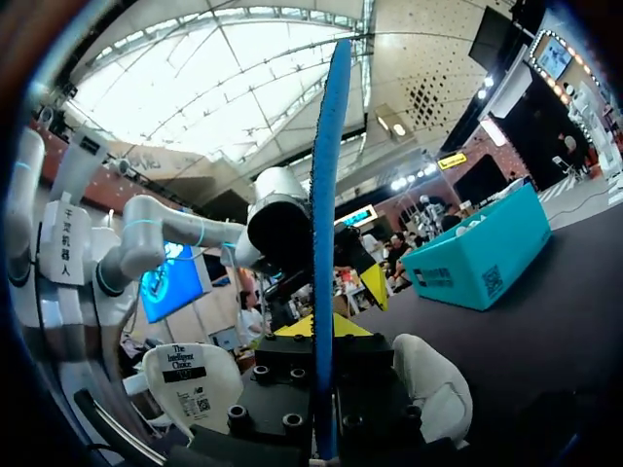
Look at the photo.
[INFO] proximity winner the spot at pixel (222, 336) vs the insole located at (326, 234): the insole located at (326, 234)
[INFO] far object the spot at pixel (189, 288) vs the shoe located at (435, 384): the spot at pixel (189, 288)
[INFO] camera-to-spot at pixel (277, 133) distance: 4.57 m
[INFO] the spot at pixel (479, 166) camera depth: 4.30 m
